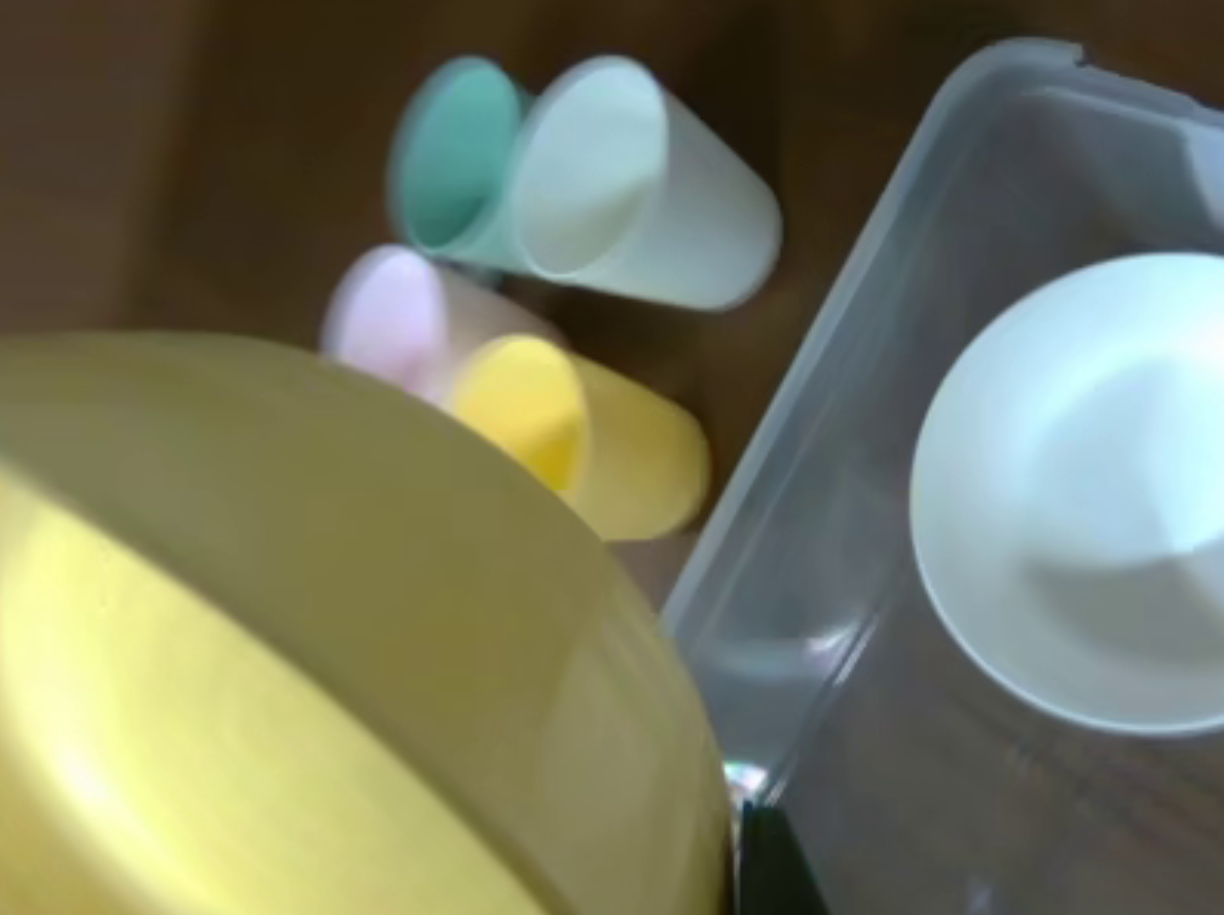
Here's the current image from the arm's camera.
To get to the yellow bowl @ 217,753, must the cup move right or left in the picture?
left
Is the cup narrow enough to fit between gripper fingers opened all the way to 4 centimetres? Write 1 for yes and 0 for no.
0
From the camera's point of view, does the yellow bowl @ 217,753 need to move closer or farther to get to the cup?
farther
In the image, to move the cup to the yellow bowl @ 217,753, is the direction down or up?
down
